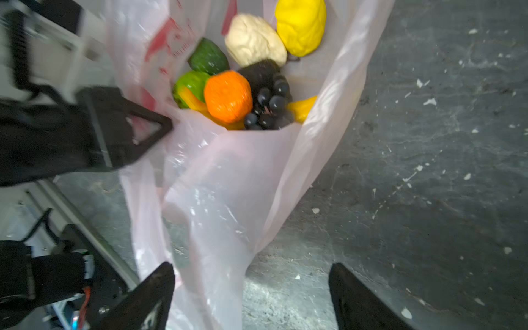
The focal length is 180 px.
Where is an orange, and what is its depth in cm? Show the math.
Position in the image: (228, 90)
Edge pixels: (206, 103), (250, 91)
Apparent size = sqrt((250 - 206)^2 + (103 - 91)^2) = 46 px
True size ≈ 5.2 cm
Distance from the camera = focal length * true size / apparent size = 180 * 5.2 / 46 = 20.3 cm
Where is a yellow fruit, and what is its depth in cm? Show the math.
Position in the image: (301, 15)
Edge pixels: (276, 28), (324, 28)
Apparent size = 324 - 276 = 48 px
True size ≈ 6.4 cm
Distance from the camera = focal length * true size / apparent size = 180 * 6.4 / 48 = 24.0 cm
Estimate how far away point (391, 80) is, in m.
0.23
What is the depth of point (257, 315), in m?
0.21
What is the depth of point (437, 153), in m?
0.19
